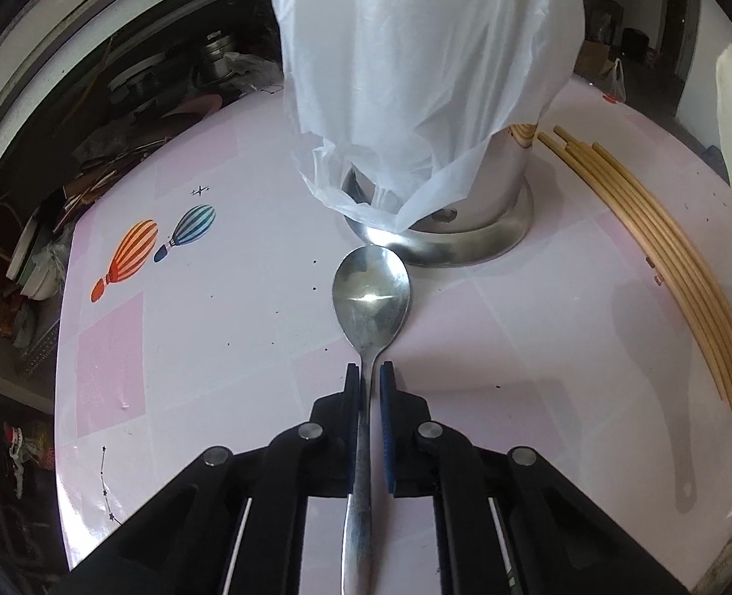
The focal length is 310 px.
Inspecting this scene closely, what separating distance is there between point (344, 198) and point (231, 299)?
0.288 feet

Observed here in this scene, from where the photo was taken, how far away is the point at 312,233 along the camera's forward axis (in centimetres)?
17.6

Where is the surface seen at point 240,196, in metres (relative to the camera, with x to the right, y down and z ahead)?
(-0.094, -0.075, 0.207)

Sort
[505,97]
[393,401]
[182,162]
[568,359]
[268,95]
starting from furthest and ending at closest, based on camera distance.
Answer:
[268,95] > [182,162] > [568,359] > [393,401] > [505,97]

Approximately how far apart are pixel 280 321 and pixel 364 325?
4.5 cm

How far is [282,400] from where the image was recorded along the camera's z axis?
0.13 metres

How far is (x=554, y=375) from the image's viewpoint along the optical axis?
4.55 inches

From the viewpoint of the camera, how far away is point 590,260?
13.8 cm

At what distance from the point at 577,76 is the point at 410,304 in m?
0.44

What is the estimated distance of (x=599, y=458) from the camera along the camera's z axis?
0.301 ft

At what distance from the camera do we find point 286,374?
0.452ft

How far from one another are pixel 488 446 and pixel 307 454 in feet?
0.26

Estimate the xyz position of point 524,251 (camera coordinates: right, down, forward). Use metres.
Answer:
(0.086, -0.025, 0.148)

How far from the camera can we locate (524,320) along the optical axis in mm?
131

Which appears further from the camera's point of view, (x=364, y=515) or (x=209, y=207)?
(x=209, y=207)

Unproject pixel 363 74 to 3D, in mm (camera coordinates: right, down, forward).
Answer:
(-1, -59, 64)

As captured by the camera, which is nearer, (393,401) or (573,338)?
(393,401)

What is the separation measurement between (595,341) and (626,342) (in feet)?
0.07

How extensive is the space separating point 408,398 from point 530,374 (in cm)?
6.3

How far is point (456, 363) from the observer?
128 mm

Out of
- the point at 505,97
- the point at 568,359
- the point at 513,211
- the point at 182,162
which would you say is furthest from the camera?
the point at 182,162

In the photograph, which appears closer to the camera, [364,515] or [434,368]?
[364,515]

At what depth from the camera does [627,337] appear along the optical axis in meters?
0.11
